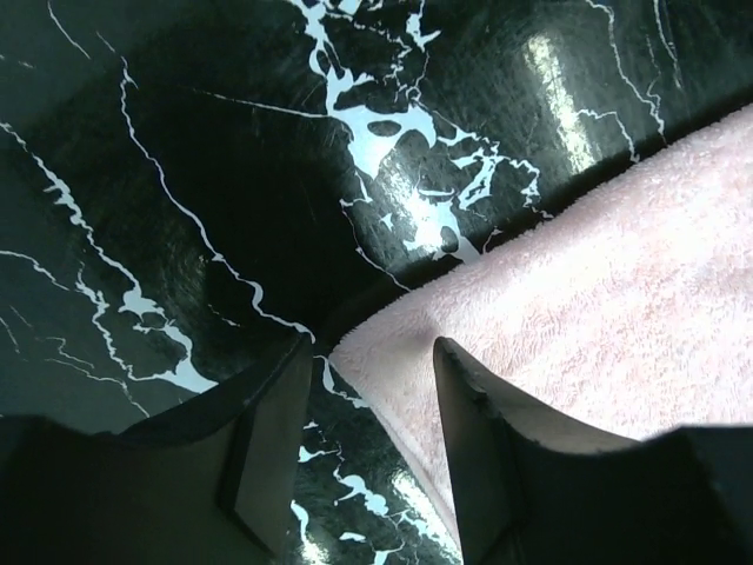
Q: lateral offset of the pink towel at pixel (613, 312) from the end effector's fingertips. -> 0.090 metres right
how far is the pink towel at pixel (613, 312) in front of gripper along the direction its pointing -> 0.022 metres
